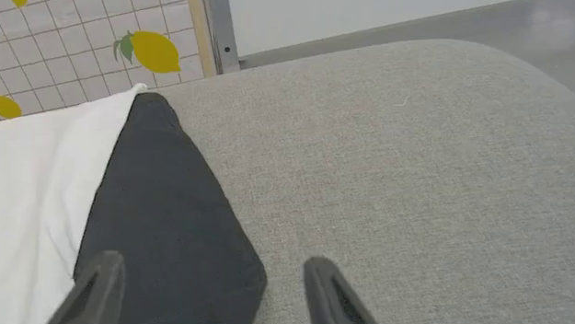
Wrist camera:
Question: What depth does the camera see the bent sleeve located at (160, 283) at? Give it in cm.
Answer: 21.1 centimeters

Question: What is the Euclidean distance between the bent sleeve located at (160, 283) and pixel (564, 262)? Give it in cm.
Answer: 19.1 centimeters

Question: Quick sanity check: pixel (72, 29) more than 35 centimeters out from the camera? Write 1 for yes and 0 for no.
Answer: 1

Question: What depth would a depth sensor at the camera report for pixel (377, 150)? Give it in cm.
Answer: 30.2 centimeters

Question: What's the distance from my viewpoint to pixel (564, 262)? Give it in cm.
Answer: 23.4 centimeters

Question: Are the camera and pixel (261, 119) separated by more than 40 centimeters? Write 1 for yes and 0 for no.
Answer: 0

Question: Give an estimate of the distance between pixel (72, 29) and pixel (261, 119). Give it in cm.
Answer: 59.0 centimeters

